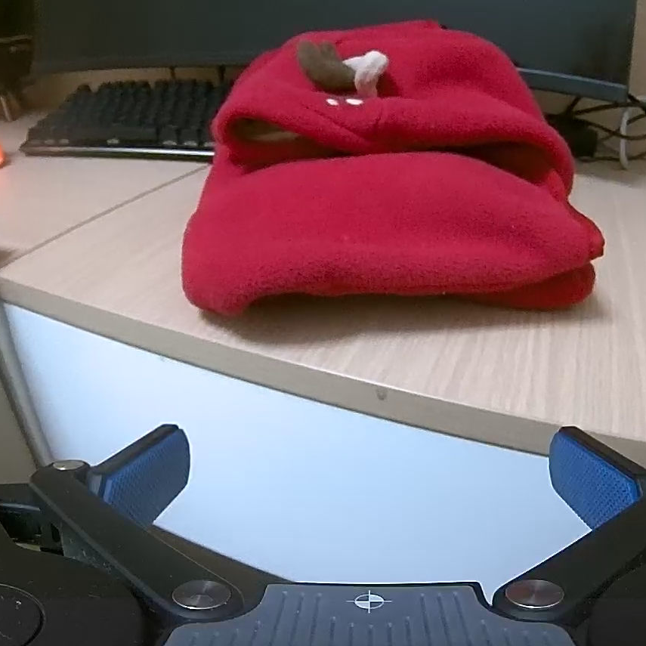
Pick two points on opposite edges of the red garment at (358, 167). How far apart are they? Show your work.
Actual size ≈ 21.9 cm
Opposite edges: (209, 170), (574, 163)
Size in the image = √((574 − 209)² + (170 − 163)²) = 365 px
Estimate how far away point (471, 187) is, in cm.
26.0
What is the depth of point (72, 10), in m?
0.539
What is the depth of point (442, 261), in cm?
24.1
